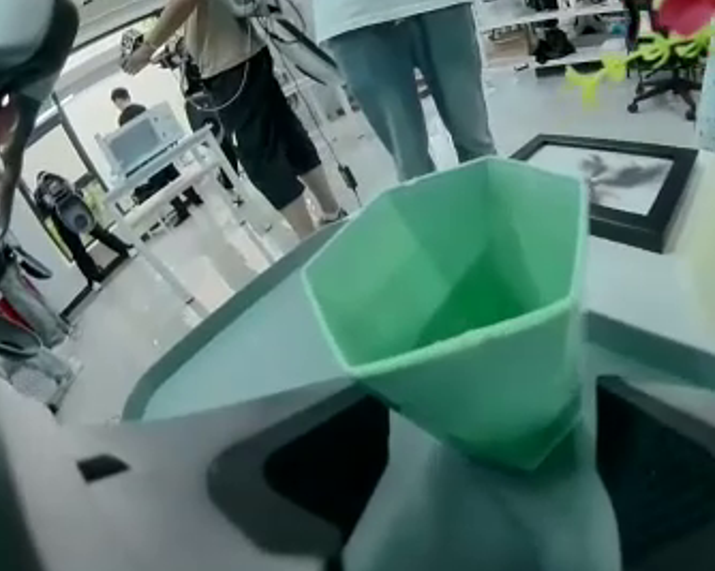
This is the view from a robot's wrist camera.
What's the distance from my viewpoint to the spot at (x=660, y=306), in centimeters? Somewhere near 10.2 cm.
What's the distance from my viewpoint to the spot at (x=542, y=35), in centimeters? Somewhere near 207.4 cm.
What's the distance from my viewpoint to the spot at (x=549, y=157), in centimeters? Somewhere near 21.7 cm.
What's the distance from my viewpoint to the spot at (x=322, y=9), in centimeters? Somewhere near 57.4 cm.
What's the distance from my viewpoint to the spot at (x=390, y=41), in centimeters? Somewhere near 58.5 cm.
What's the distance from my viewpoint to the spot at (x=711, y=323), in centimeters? Somewhere near 8.1 cm.
